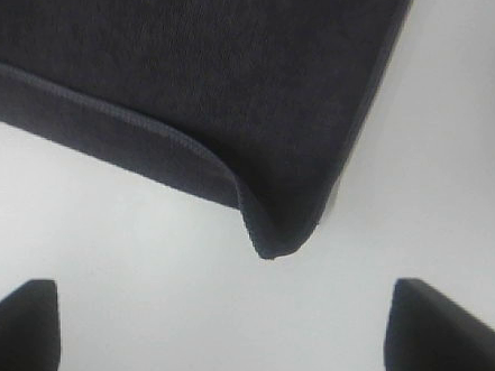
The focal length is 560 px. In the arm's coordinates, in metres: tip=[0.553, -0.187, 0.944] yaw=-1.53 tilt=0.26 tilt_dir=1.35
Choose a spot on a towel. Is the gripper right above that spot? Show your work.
Towel: at (143, 38)
Where the gripper would land: (307, 125)
Offset right in the image ≈ -0.096 m
Offset up in the image ≈ 0.045 m
Image right, in the arm's axes = (cos(yaw), sin(yaw)) = (cos(-1.53), sin(-1.53)) = (0.041, -0.999)
Image up, in the arm's axes = (-sin(yaw), cos(yaw)) = (0.999, 0.041)
Move = offset right × image right + offset up × image up = -0.096 × (0.041, -0.999) + 0.045 × (0.999, 0.041) = (0.041, 0.098) m
New position = tip + move = (0.553, -0.187) + (0.041, 0.098) = (0.594, -0.089) m
Length of the move = √(0.041² + 0.098²) = 0.106 m
Lined up (within 0.02 m)? 0.106 ≥ 0.02, so no
